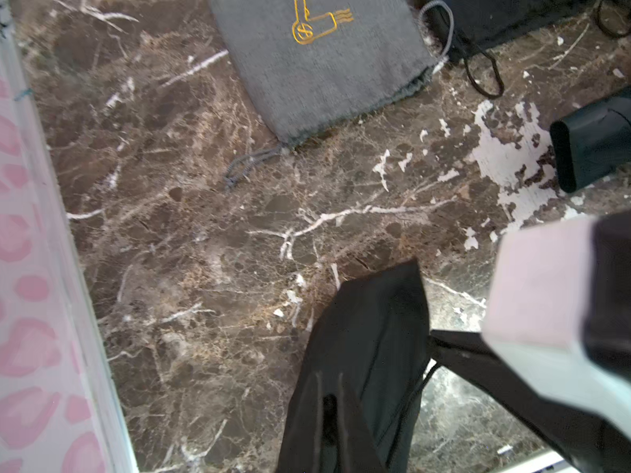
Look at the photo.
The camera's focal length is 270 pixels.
In this photo, of point 470,28 and point 14,42, the more distant one is point 14,42.
The straight-line distance between point 470,28 and the grey pouch seen at 328,73 is sixteen centimetres.
The distance from the camera to the grey pouch seen at 328,73 is twenty-nine centimetres.
